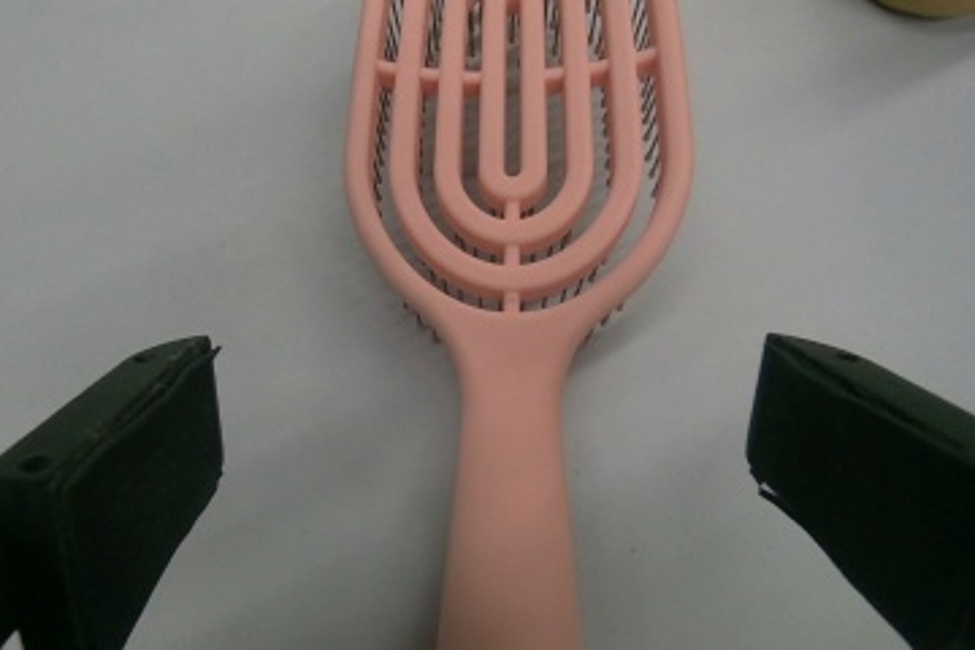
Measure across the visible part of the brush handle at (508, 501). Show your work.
Physical size ≈ 2.0 cm
Endpoints: (456, 501), (567, 501)
Apparent size = 567 - 456 = 111 px
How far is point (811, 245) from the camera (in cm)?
15.5
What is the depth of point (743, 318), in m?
0.148
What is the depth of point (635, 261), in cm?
11.8
